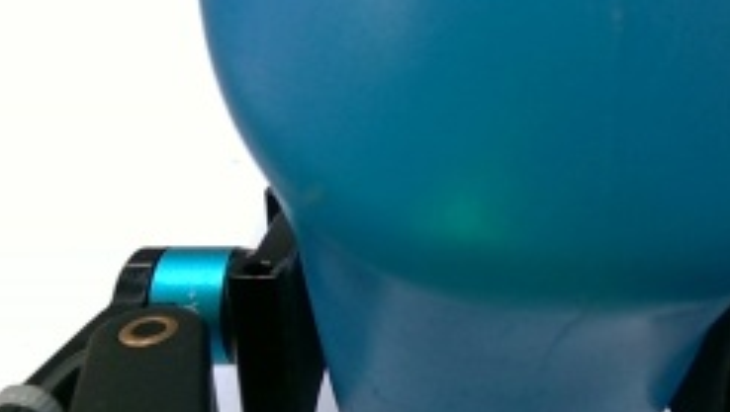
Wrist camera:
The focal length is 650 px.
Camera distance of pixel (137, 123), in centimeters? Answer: Roughly 34.3 cm from the viewpoint.
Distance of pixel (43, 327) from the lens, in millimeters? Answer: About 280 mm from the camera.
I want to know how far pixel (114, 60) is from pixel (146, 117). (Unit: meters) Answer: Straight line: 0.053 m.
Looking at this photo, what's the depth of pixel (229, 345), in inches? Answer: Somewhere near 3.5 in.
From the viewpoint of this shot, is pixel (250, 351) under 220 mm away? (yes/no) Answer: yes
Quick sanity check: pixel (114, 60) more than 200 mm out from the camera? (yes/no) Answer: yes
